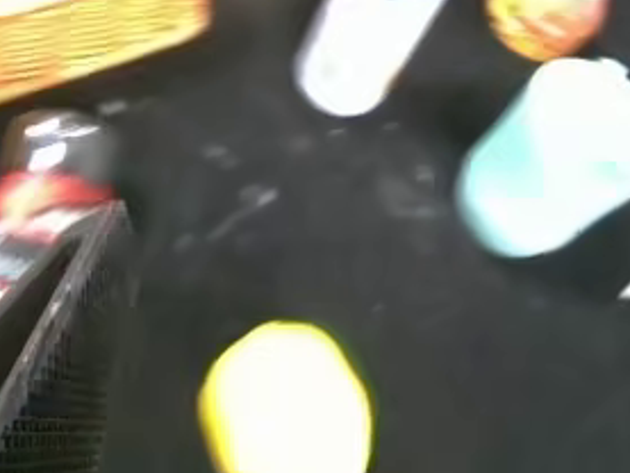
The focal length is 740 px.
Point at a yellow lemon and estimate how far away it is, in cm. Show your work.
Position in the image: (283, 394)
Edge pixels: (219, 470), (359, 380)
Size in pixels = sqrt((359 - 219)^2 + (470 - 380)^2) = 166 px
Actual size: about 6.5 cm
Distance = focal length * actual size / size in pixels = 740 * 6.5 / 166 = 29.0 cm
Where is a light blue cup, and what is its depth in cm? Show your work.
Position in the image: (606, 155)
Edge pixels: (516, 100), (595, 220)
Size in pixels = sqrt((595 - 516)^2 + (220 - 100)^2) = 144 px
Actual size: about 7.2 cm
Distance = focal length * actual size / size in pixels = 740 * 7.2 / 144 = 37.0 cm
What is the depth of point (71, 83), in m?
0.374
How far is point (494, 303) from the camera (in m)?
0.410
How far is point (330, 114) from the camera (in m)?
0.428
